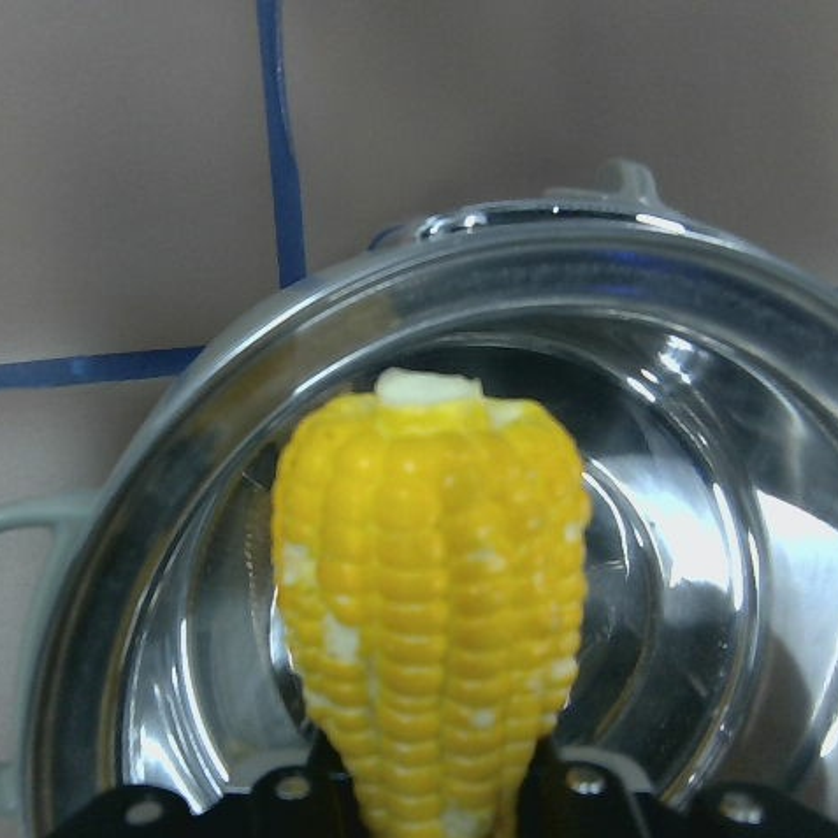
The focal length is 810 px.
**Question:** Check whether the corn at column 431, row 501 sits less than 10 centimetres away from the jaw tips. Return a boolean.
**Answer:** true

